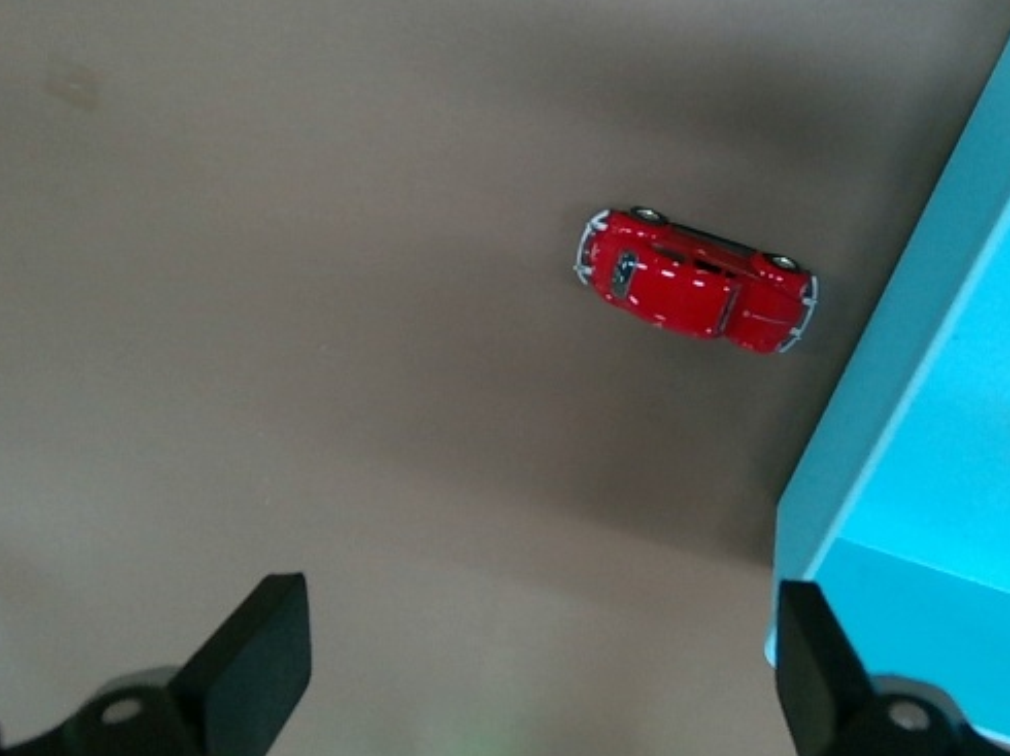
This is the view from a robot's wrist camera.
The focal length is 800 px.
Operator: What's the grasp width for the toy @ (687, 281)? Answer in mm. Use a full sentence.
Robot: Measured across, the toy @ (687, 281) comes to 50 millimetres.
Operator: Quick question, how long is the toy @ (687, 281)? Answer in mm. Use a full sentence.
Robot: The maximum extent of the toy @ (687, 281) is roughly 116 millimetres.
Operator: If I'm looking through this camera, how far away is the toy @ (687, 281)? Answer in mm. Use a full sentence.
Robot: The toy @ (687, 281) sits 362 millimetres from the camera.
